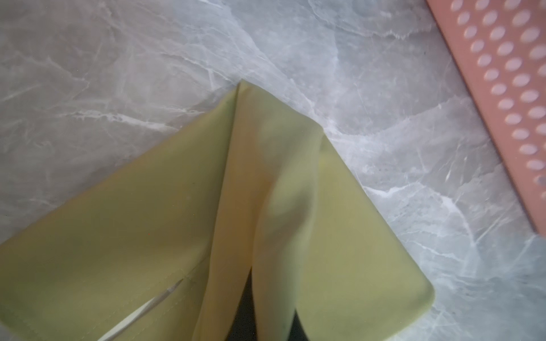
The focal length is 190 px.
Question: What's the distance between the surface at x=151, y=126 and the surface at x=435, y=249? (Unit: centimeters) No need to be exact.
Answer: about 27 cm

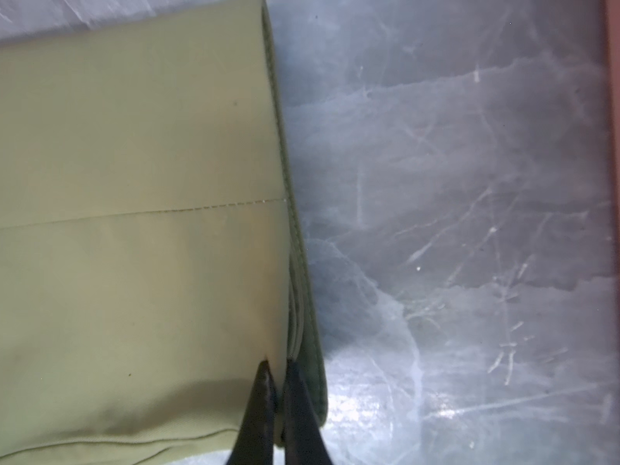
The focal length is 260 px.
Question: What's the distance between the surface at x=137, y=312 and the surface at x=401, y=206? (Unit: centimeters) No need to be exact.
Answer: about 12 cm

